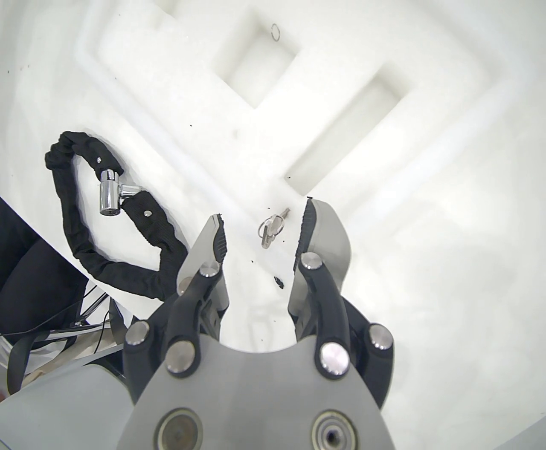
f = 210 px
the white foam tray at (x=171, y=84) z distance from camera (mm) = 165
3D dist the white foam tray at (x=171, y=84) to the spot at pixel (x=148, y=71) (mm) = 26
Euclidean distance the spot at pixel (x=409, y=59) to the spot at pixel (x=136, y=263) (mm) = 351
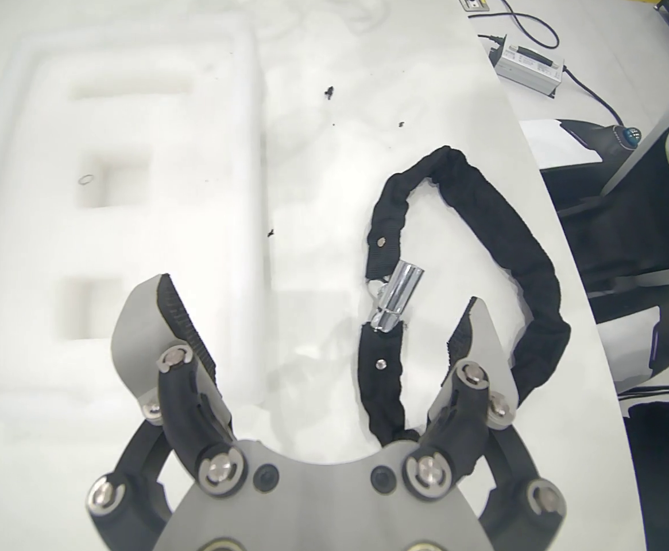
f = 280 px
the cylinder at (x=397, y=297) z distance from camera (mm) = 179
3D dist the spot at pixel (x=381, y=159) to the grey power adapter at (x=529, y=69) (mm) = 1238
Euclidean distance the cylinder at (x=397, y=297) to the spot at pixel (x=548, y=5) (mm) = 1965
